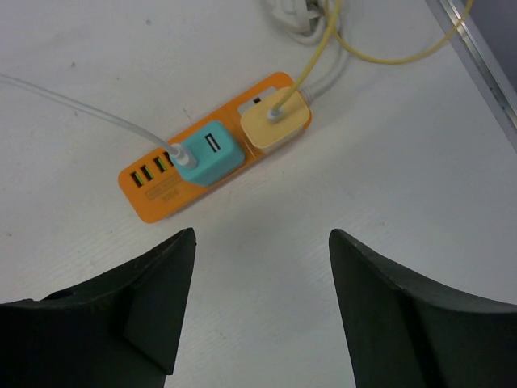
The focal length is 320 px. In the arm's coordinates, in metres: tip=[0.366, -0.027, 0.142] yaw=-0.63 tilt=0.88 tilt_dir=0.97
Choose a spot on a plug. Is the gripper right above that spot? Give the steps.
Plug: at (208, 156)
Where the gripper would land: (268, 219)
Error right in the picture ≈ -0.035 m
Error up in the picture ≈ 0.043 m
Picture right, in the arm's axes = (cos(yaw), sin(yaw)) = (cos(-0.63), sin(-0.63)) = (0.808, -0.589)
Picture up, in the arm's axes = (-sin(yaw), cos(yaw)) = (0.589, 0.808)
Move = error right × picture right + error up × picture up = -0.035 × (0.808, -0.589) + 0.043 × (0.589, 0.808) = (-0.003, 0.055) m
Target = tip + move = (0.366, -0.027) + (-0.003, 0.055) = (0.363, 0.028) m
Distance to move = √((-0.003)² + 0.055²) = 0.055 m
Lined up (within 0.02 m)? 0.055 ≥ 0.02, so no
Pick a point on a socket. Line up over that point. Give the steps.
Socket: at (155, 196)
Where the gripper would land: (268, 219)
Error right in the picture ≈ -0.088 m
Error up in the picture ≈ 0.019 m
Picture right, in the arm's axes = (cos(yaw), sin(yaw)) = (cos(-0.63), sin(-0.63)) = (0.808, -0.589)
Picture up, in the arm's axes = (-sin(yaw), cos(yaw)) = (0.589, 0.808)
Move = error right × picture right + error up × picture up = -0.088 × (0.808, -0.589) + 0.019 × (0.589, 0.808) = (-0.060, 0.067) m
Target = tip + move = (0.366, -0.027) + (-0.060, 0.067) = (0.306, 0.040) m
Distance to move = √((-0.060)² + 0.067²) = 0.090 m
Lined up to begin with (within 0.02 m)? 0.090 ≥ 0.02, so no
